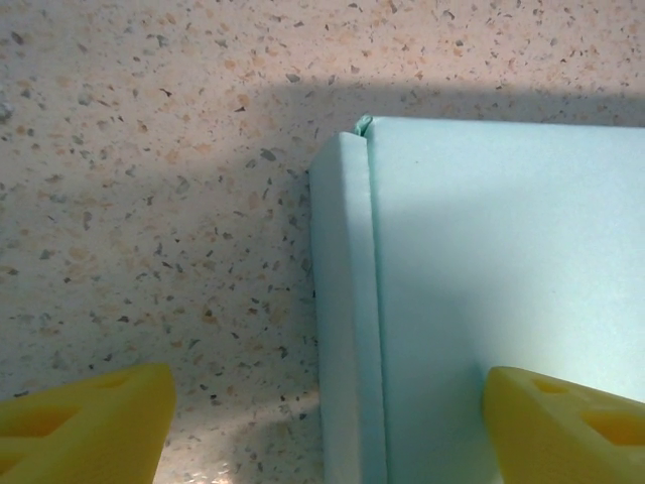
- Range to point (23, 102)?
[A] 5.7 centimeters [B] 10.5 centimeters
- [B] 10.5 centimeters
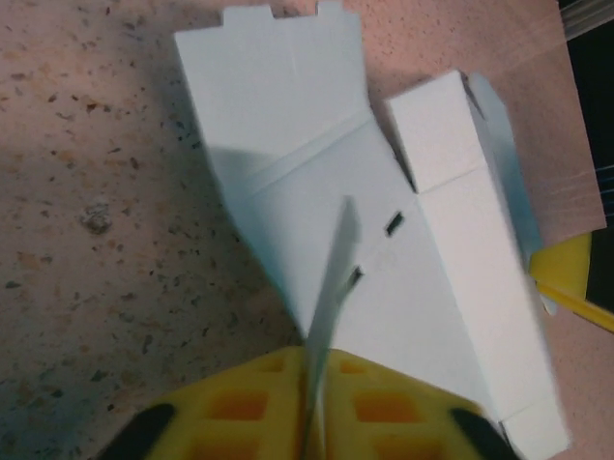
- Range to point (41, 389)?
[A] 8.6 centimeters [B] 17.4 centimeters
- [A] 8.6 centimeters
